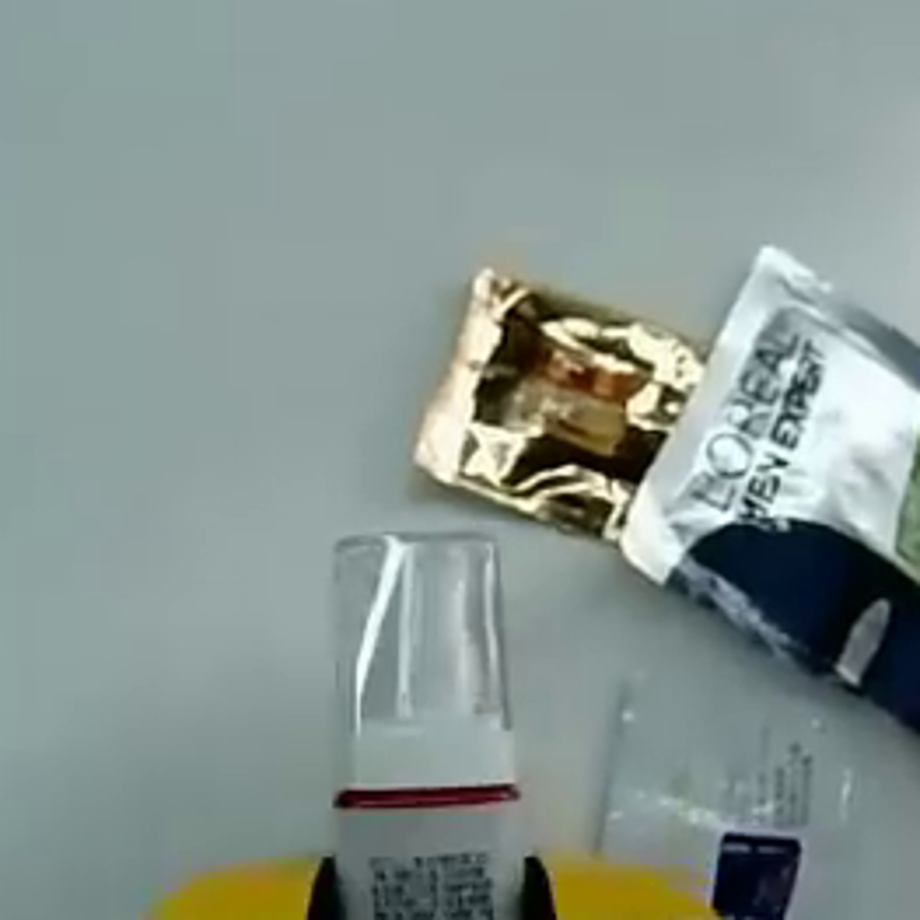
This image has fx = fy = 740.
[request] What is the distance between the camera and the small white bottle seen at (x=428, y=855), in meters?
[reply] 0.098
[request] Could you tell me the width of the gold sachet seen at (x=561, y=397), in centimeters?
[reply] 5.2
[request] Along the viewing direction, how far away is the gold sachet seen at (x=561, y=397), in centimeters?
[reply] 16.6
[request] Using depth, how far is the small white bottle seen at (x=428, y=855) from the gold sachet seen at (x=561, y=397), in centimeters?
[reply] 10.8
